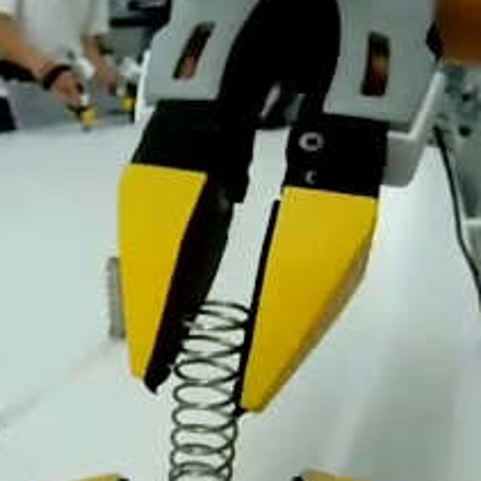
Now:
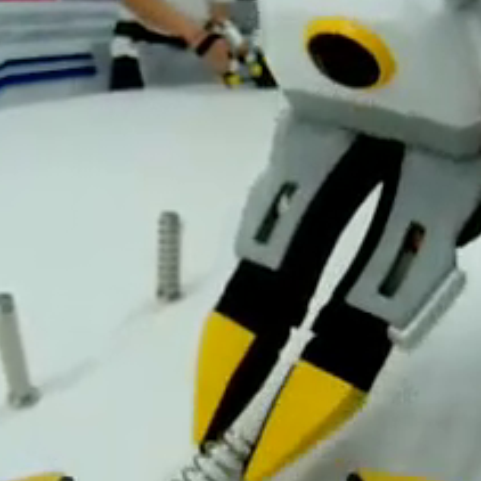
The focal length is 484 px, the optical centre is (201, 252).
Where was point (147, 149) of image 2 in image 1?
[1, 209]
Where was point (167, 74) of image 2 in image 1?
[33, 114]
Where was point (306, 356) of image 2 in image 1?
moved
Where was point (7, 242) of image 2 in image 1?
out of view
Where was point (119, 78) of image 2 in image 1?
out of view
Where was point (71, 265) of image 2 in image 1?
out of view
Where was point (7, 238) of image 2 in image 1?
out of view
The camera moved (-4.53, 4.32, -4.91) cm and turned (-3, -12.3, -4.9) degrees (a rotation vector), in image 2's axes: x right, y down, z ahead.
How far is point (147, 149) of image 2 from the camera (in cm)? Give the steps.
Match in image 1: (1, 209)
Lens distortion: too large to triangulate
Depth by eye ≈ 69.4 cm
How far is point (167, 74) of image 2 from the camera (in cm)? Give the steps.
Match in image 1: (33, 114)
Lens distortion: too large to triangulate
Depth by eye ≈ 153.1 cm
